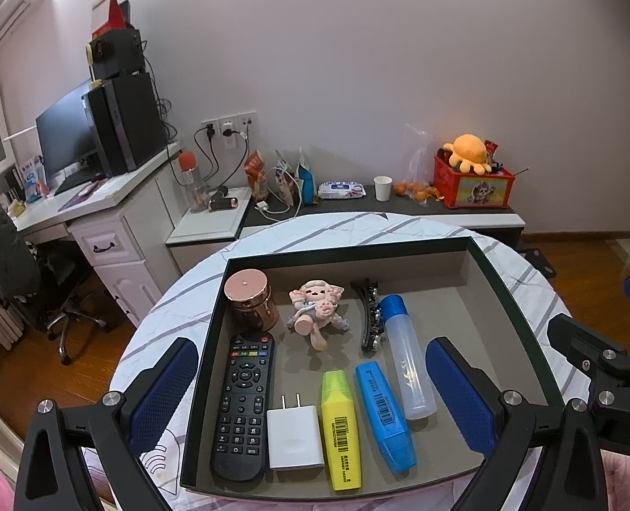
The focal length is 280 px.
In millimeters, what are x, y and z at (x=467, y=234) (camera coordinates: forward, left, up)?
(377, -234, 33)

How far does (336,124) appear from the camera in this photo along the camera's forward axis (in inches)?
41.17

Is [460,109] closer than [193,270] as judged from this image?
No

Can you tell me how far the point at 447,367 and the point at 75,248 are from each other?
154.5 cm

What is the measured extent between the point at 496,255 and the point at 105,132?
115.6 centimetres

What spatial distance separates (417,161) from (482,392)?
1.121m

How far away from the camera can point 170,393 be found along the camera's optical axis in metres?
0.080

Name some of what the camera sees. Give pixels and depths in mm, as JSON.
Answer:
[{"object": "dark shallow box", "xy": [513, 306], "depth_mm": 204}, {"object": "white charger", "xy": [294, 437], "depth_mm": 170}, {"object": "black remote", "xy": [245, 404], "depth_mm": 200}, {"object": "paper cup", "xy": [382, 187], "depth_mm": 1063}, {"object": "pink figurine", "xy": [316, 310], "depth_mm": 230}, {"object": "round cloth-covered table", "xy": [316, 230], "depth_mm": 418}]

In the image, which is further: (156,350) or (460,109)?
(460,109)

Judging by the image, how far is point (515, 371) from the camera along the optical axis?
0.185 m

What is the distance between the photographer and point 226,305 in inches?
10.28

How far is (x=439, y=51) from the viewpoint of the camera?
816 mm

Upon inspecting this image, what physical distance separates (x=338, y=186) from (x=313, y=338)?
1.004 m

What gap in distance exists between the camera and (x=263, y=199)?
116.4 centimetres

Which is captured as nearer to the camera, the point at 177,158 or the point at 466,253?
the point at 466,253

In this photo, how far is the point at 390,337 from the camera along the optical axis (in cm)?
24.0

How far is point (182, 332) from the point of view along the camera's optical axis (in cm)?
27.9

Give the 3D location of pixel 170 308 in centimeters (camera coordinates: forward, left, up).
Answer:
(31.2, 18.3, -6.7)
